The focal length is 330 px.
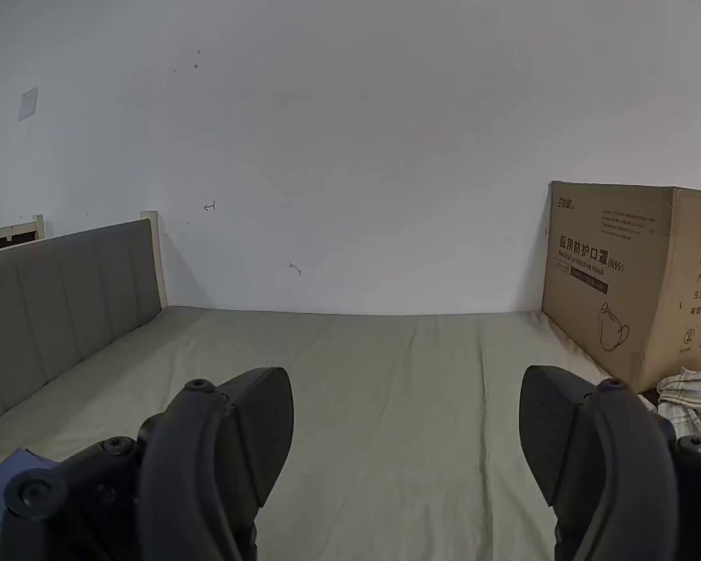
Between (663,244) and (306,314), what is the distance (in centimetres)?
109.8

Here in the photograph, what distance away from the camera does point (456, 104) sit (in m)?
0.96

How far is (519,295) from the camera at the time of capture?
3.706ft

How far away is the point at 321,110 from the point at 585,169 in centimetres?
97.9

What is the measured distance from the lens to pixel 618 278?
64.7cm

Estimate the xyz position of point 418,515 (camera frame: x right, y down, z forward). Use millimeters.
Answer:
(84, 352, 411)

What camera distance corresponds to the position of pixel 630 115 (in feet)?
2.75

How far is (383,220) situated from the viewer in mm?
1105

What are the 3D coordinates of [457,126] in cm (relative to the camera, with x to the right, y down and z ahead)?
(35.2, -51.2, 98.5)

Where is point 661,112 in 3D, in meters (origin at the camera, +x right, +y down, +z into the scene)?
(1.235, -0.642, 0.796)

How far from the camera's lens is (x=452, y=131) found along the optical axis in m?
0.99

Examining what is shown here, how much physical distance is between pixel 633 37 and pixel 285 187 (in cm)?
153.5

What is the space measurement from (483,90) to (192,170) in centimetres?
109.8

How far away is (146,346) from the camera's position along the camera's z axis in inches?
36.08

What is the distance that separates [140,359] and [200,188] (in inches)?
25.31

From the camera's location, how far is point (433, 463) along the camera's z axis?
514 millimetres

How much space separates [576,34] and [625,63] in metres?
0.25

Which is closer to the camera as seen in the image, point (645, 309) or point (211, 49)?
point (645, 309)

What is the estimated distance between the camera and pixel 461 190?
1047 mm

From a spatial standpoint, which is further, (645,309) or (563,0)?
(563,0)

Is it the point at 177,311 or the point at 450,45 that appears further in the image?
the point at 177,311
